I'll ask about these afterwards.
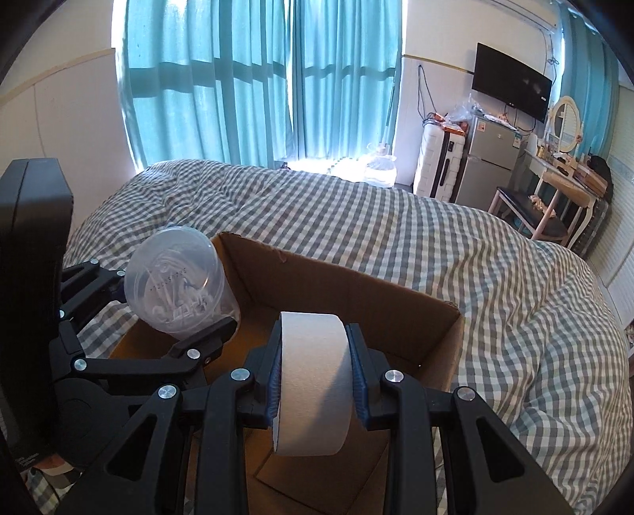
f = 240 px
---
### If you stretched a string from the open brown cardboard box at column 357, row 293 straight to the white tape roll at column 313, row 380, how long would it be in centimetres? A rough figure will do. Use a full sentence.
A string stretched from the open brown cardboard box at column 357, row 293 to the white tape roll at column 313, row 380 would measure 11 centimeters.

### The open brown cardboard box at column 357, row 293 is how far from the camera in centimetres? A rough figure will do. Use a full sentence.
The depth at the open brown cardboard box at column 357, row 293 is 18 centimeters.

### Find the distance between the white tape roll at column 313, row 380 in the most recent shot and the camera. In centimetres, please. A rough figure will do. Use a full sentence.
The picture puts the white tape roll at column 313, row 380 in the most recent shot at a depth of 9 centimeters.

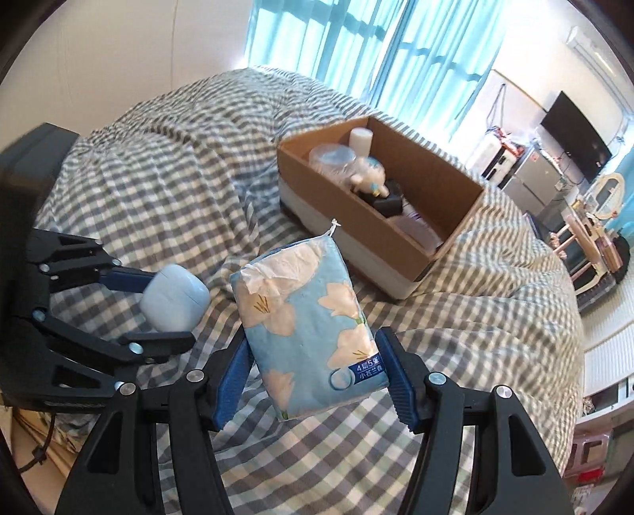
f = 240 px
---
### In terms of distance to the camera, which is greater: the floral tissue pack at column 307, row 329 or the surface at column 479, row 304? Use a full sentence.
Of the floral tissue pack at column 307, row 329 and the surface at column 479, row 304, the more remote from the camera is the surface at column 479, row 304.

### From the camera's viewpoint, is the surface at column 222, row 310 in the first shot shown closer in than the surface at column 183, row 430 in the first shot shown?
No

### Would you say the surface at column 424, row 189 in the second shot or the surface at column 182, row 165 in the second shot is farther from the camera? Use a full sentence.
Checking the surface at column 424, row 189 in the second shot against the surface at column 182, row 165 in the second shot, the farther from the camera turns out to be the surface at column 424, row 189 in the second shot.

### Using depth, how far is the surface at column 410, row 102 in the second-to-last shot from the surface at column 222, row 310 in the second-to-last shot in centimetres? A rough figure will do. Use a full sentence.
A straight line from the surface at column 410, row 102 in the second-to-last shot to the surface at column 222, row 310 in the second-to-last shot would be 212 centimeters long.

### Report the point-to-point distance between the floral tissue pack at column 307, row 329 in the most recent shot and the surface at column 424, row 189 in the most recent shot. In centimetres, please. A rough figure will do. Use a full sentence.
The segment joining the floral tissue pack at column 307, row 329 in the most recent shot and the surface at column 424, row 189 in the most recent shot has a length of 34 centimeters.

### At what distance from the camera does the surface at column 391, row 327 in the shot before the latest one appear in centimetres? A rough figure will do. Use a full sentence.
Along the camera's viewing axis, the surface at column 391, row 327 in the shot before the latest one is 19 centimeters out.

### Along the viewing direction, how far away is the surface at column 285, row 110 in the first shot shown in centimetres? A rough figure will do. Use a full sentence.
The z-distance from the camera to the surface at column 285, row 110 in the first shot shown is 180 centimeters.

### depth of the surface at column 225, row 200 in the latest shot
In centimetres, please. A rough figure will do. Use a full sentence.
The surface at column 225, row 200 in the latest shot appears at a camera distance of 29 centimeters.

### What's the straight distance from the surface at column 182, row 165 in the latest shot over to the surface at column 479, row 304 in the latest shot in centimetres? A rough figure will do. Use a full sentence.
A straight line from the surface at column 182, row 165 in the latest shot to the surface at column 479, row 304 in the latest shot would be 42 centimeters long.

